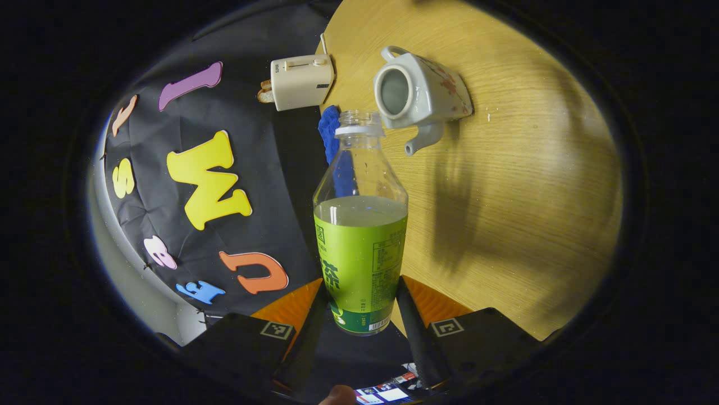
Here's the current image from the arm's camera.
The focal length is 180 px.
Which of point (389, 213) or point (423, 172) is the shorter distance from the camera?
point (389, 213)
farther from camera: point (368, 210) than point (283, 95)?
No.
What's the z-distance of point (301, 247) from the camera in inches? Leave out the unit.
26
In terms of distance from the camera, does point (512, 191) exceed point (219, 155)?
No.
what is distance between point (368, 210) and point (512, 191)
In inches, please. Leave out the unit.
5
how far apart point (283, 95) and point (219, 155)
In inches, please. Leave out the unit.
13
